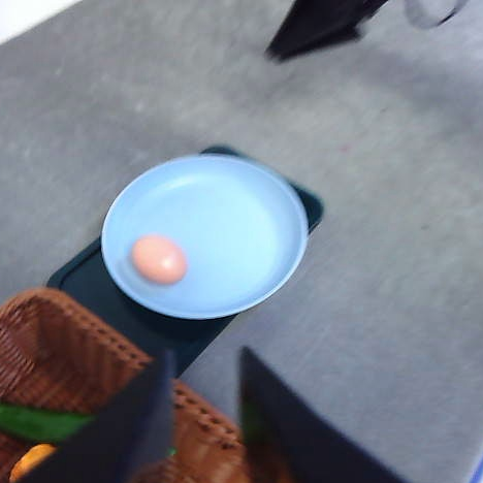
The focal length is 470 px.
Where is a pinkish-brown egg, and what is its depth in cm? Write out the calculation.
Position in the image: (160, 260)
Edges: (133, 246), (185, 272)
Apparent size = sqrt((185 - 133)^2 + (272 - 246)^2) = 58 px
Real size ≈ 5.6 cm
Distance from the camera = focal length * real size / apparent size = 470 * 5.6 / 58 = 45.4 cm
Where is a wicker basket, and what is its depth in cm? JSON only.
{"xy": [57, 358], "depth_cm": 41.2}
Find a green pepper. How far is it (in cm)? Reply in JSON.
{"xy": [29, 423], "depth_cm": 35.1}
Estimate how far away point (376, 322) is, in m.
0.434
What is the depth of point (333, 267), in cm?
47.0
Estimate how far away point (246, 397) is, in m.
0.105
